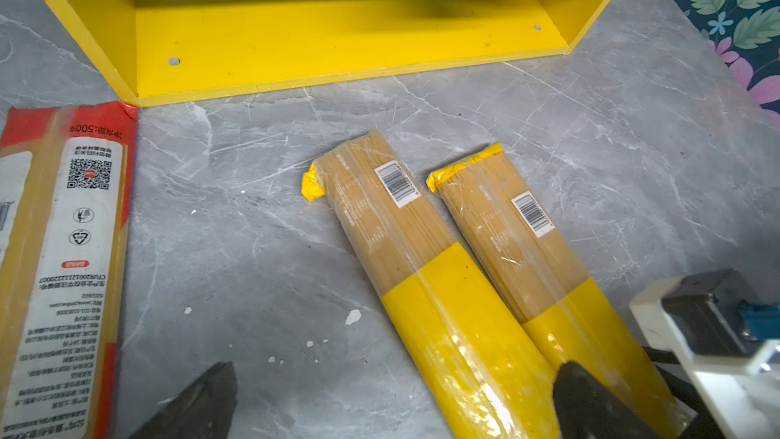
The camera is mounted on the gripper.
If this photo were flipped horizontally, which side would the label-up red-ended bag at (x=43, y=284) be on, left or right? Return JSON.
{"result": "right"}
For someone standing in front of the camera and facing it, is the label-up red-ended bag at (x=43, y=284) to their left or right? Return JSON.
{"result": "right"}
